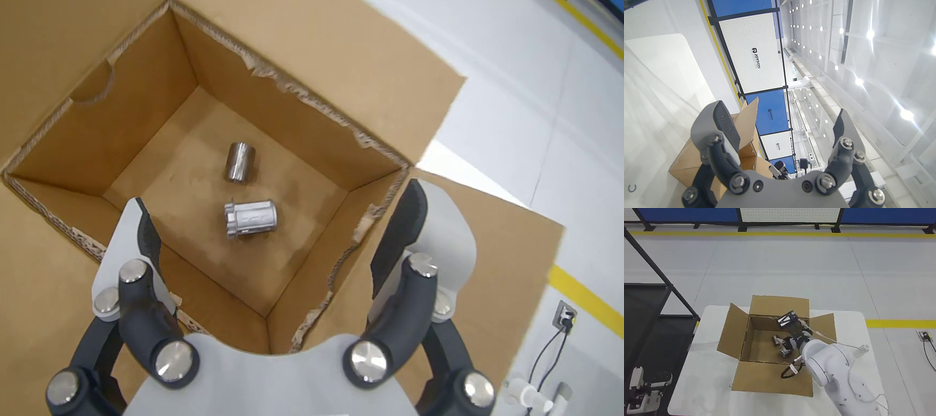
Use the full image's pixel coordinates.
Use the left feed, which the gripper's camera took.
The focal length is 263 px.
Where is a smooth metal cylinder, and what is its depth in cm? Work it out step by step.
Pixel: (240, 163)
Edge pixels: (237, 184), (245, 143)
Span in pixels = √((245 − 237)² + (184 − 143)²) = 42 px
Actual span ≈ 5.7 cm
Depth = focal length × actual span ÷ span in pixels = 263 × 5.7 ÷ 42 = 35.7 cm
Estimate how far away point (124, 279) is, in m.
0.079
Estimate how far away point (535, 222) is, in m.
0.190
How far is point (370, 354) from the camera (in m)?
0.057
